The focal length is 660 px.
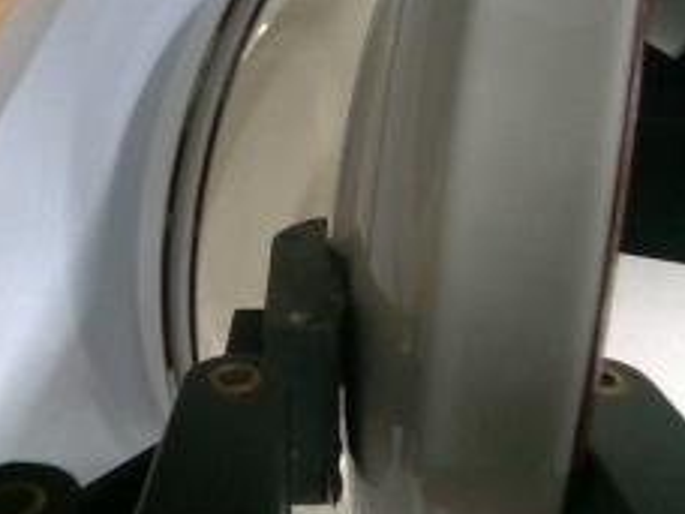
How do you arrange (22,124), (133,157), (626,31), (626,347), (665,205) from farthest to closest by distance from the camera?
(626,347) → (665,205) → (133,157) → (22,124) → (626,31)

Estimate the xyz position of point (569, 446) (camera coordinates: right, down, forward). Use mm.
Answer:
(21, 17, 61)

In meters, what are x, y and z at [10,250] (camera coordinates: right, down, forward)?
(-0.066, -0.001, 0.126)

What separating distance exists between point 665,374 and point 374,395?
5.387 feet

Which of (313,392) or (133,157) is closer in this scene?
(313,392)

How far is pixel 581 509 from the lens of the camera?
63 millimetres

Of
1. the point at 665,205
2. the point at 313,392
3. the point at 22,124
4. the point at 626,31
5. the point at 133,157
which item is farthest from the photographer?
the point at 665,205

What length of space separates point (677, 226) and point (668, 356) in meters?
0.347

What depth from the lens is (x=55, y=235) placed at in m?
0.134

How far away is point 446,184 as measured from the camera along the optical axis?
59 millimetres

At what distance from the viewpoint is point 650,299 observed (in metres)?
1.550

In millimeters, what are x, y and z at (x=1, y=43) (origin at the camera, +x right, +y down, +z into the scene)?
(-73, -46, 135)

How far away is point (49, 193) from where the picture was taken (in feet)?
0.433

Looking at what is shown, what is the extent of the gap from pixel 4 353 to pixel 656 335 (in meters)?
1.624

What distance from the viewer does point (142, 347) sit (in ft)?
0.518

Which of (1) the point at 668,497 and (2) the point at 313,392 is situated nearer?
(1) the point at 668,497

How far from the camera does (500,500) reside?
6.3 centimetres

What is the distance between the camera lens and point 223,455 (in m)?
0.062

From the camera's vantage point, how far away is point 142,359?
15.9 centimetres

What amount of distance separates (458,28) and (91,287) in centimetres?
11.1

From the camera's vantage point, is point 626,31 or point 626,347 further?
point 626,347

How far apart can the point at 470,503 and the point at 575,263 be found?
0.083 feet

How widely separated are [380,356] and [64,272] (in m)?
0.090
